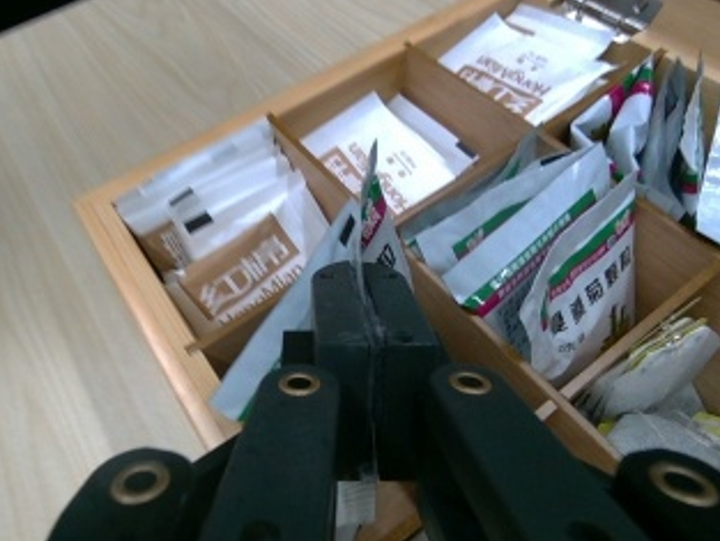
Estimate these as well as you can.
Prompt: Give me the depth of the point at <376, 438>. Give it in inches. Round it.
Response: Around 3 in

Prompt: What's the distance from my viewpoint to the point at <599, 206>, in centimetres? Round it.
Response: Around 15 cm

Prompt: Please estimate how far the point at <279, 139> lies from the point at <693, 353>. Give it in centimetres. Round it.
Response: Around 15 cm

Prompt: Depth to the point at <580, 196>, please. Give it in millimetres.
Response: Around 159 mm

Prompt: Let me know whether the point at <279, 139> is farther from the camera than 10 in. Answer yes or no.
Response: No

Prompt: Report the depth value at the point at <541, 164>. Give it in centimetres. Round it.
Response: Around 17 cm

